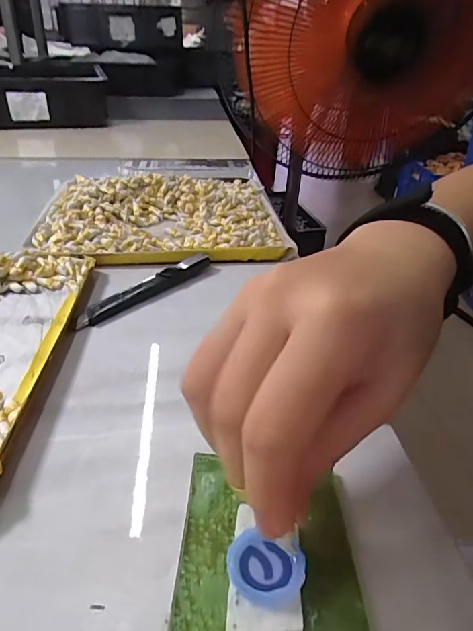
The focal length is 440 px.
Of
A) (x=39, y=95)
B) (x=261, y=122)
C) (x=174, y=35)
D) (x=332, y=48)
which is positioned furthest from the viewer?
(x=174, y=35)

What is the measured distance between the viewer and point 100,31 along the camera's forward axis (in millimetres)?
1307

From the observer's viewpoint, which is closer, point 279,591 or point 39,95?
point 279,591

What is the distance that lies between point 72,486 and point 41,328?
130 millimetres

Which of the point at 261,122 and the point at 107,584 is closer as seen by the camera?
the point at 107,584

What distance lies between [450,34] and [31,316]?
40.33 inches

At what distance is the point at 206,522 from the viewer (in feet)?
0.57

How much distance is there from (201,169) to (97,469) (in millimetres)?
553

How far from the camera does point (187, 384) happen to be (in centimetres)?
15.5

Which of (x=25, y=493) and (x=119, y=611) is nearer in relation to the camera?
(x=119, y=611)

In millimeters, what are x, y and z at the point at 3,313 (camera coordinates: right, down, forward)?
(-164, -1, 303)

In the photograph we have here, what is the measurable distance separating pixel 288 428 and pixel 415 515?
10.9 cm

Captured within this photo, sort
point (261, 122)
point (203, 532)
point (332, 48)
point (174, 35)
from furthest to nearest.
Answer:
point (174, 35) → point (332, 48) → point (261, 122) → point (203, 532)

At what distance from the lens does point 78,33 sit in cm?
128.8

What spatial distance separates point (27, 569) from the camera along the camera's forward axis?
158 mm

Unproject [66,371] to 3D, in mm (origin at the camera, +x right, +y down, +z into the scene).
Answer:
(-101, 34, 257)

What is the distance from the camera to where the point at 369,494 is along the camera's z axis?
19.7 cm

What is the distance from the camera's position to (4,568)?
0.16 metres

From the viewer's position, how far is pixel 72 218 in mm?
405

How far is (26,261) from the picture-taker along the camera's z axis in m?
0.34

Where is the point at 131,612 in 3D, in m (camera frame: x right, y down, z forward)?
(-0.037, 0.103, 0.149)

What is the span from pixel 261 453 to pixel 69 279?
10.44 inches

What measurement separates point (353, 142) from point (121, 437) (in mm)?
682
